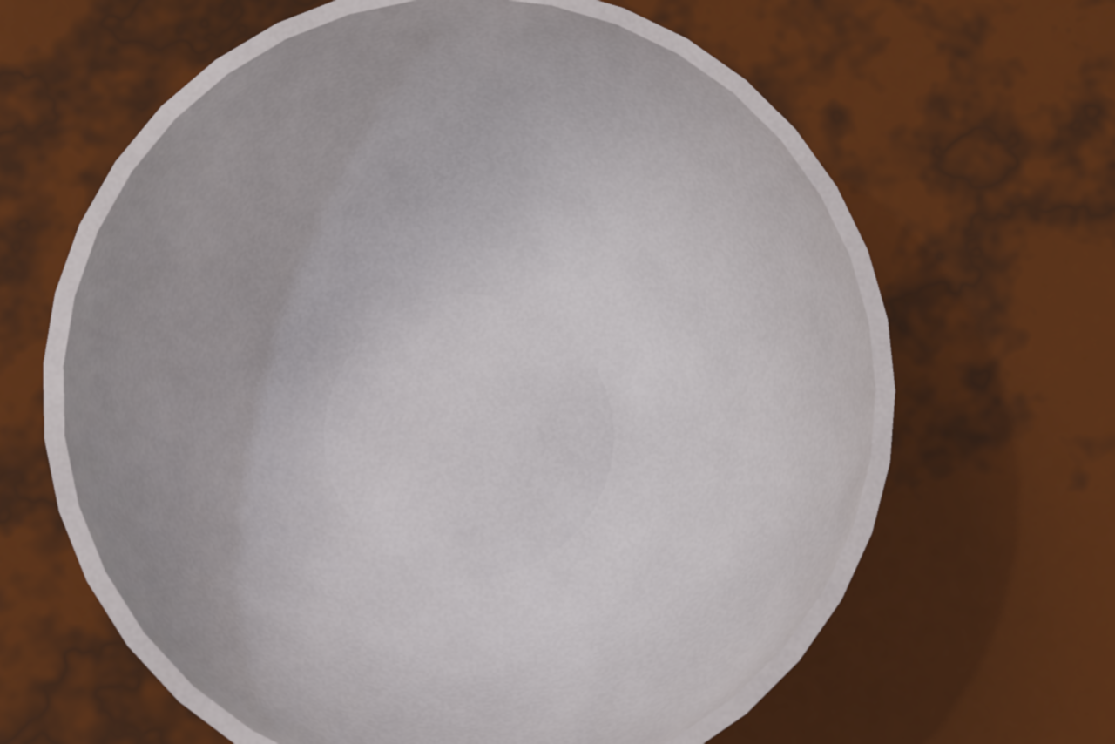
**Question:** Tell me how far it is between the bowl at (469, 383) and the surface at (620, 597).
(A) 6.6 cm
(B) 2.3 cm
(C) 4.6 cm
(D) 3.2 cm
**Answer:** (C) 4.6 cm

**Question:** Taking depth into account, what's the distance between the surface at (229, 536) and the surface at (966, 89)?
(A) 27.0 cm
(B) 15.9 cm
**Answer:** (B) 15.9 cm

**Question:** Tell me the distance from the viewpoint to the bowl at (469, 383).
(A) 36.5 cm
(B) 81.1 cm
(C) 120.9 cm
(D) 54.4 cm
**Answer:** (A) 36.5 cm

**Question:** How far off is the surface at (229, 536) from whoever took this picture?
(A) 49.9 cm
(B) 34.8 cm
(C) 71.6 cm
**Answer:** (B) 34.8 cm

